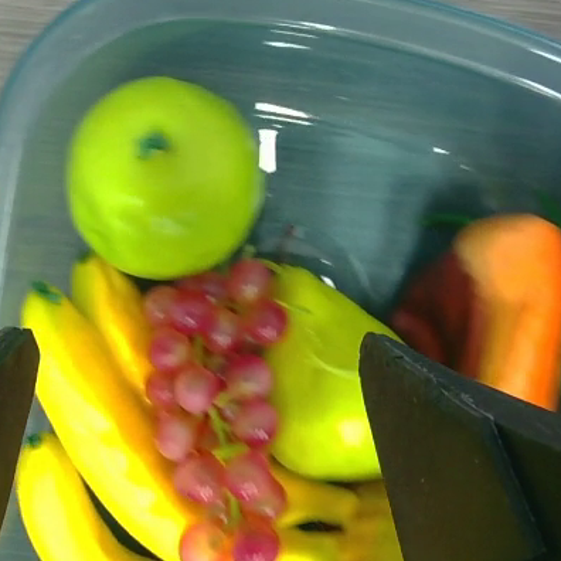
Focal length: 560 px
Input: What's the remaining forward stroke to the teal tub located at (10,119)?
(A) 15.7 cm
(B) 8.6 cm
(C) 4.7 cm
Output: (B)
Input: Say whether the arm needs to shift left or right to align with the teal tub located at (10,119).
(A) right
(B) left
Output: (B)
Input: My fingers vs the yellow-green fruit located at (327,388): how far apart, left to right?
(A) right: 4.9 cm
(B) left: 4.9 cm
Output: (A)
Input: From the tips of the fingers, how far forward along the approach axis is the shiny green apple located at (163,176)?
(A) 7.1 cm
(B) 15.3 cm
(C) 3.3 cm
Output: (A)
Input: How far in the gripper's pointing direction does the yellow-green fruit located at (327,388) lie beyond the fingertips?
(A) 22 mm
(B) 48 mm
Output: (A)
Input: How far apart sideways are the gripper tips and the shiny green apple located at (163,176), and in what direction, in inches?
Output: left: 0.5 in
